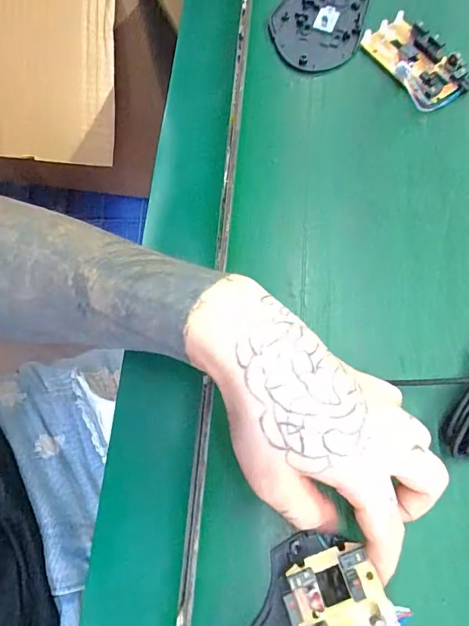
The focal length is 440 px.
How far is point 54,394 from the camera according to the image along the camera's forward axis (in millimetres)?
411

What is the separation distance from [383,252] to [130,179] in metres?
0.42

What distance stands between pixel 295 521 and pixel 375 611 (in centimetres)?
5.6

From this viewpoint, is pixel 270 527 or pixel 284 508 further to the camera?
pixel 270 527

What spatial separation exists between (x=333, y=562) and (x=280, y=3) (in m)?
0.42

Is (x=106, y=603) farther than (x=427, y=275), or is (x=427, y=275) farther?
(x=427, y=275)

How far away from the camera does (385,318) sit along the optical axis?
0.29 m

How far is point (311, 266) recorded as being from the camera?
0.980 ft

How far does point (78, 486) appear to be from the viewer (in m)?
0.38

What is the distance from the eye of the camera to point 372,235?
0.997 ft

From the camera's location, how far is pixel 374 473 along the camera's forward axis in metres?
0.20

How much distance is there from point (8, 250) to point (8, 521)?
21.2cm

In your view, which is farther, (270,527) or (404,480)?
(270,527)

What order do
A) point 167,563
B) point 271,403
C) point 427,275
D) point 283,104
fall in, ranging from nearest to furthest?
point 271,403
point 167,563
point 427,275
point 283,104

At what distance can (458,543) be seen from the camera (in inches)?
9.70

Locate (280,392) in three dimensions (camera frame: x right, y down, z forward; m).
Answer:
(0.020, 0.034, 0.191)

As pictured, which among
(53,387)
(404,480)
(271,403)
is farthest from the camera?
(53,387)

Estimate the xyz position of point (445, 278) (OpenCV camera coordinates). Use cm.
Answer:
(14.1, -2.3, 29.5)

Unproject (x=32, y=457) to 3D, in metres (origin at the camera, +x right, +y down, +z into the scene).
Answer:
(-0.167, 0.120, 0.371)

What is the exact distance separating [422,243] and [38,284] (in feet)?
0.80

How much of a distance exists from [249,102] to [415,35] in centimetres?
14.4

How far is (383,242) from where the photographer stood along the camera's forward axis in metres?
0.30

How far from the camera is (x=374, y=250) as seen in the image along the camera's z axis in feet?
0.99
